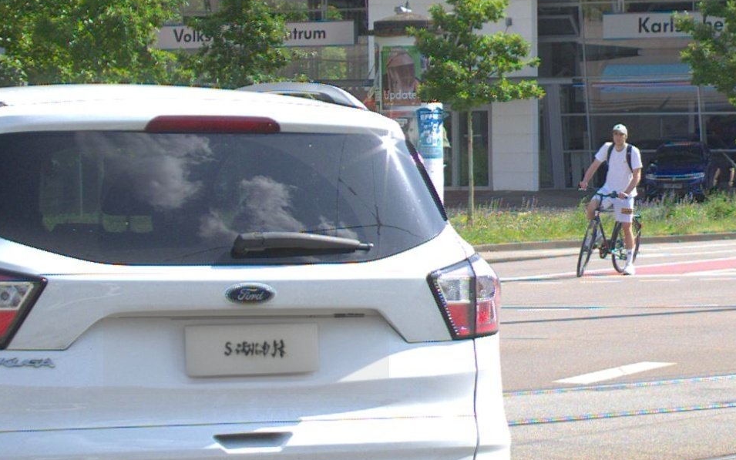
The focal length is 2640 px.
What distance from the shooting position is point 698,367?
1781cm

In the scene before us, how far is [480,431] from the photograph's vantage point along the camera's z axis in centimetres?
660

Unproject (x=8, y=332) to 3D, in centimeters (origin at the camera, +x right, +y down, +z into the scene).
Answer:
(-86, 24, 639)

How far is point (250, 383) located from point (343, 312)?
0.28 meters

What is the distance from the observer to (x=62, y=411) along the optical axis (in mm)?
6243

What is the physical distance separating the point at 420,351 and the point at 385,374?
0.23 m

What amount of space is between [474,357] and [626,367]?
441 inches

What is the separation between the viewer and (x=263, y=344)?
6.38 metres

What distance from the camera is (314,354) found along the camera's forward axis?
6.51 meters

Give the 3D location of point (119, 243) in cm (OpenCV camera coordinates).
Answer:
(-59, 3, 629)

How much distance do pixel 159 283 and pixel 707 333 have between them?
14537 mm

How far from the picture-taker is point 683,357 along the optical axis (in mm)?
18873

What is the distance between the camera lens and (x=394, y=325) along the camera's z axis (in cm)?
647

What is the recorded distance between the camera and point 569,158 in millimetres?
79334

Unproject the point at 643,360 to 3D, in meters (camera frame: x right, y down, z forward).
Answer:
(1.91, 0.91, 18.30)

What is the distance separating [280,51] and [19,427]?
53.5m

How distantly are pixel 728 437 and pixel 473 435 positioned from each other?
7.10 meters

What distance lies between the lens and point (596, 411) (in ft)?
49.5
